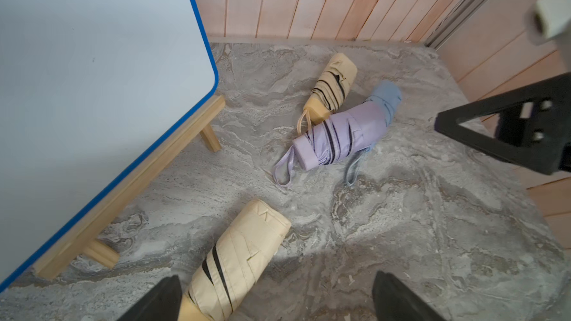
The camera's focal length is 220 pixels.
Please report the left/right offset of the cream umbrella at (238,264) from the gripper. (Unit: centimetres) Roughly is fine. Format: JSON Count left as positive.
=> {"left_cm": 4}
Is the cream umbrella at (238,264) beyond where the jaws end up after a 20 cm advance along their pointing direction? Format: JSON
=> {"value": false}
